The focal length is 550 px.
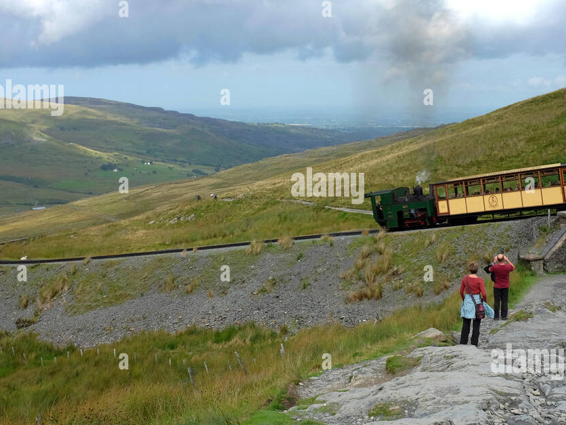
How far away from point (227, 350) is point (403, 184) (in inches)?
1491

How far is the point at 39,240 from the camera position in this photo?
217ft

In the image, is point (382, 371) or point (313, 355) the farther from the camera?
point (313, 355)

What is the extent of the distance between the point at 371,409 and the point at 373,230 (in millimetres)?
28417

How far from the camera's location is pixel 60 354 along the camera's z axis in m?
31.3

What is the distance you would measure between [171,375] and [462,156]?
47.8 meters

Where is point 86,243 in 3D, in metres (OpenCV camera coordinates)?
(-21.26, 3.34, 61.80)

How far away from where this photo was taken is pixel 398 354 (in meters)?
13.7

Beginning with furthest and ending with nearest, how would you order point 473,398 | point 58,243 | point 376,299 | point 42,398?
point 58,243
point 376,299
point 42,398
point 473,398

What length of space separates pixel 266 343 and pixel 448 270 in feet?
37.0

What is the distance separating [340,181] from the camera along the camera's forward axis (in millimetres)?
69913

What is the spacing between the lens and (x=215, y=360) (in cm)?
2402

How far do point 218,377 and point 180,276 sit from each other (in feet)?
68.6

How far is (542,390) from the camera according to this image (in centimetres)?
928

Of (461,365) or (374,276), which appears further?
(374,276)

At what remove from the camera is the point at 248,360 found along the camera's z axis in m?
22.4

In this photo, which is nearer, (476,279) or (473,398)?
(473,398)

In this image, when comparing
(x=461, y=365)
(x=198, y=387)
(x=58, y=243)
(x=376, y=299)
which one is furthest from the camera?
(x=58, y=243)

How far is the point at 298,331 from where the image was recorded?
28.4 m

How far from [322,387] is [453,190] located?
24.9m

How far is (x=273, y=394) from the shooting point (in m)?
11.8

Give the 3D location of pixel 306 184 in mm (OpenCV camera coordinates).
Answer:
(3172, -3775, 73088)

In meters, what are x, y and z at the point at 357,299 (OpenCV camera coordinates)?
(4.13, 4.81, 30.16)
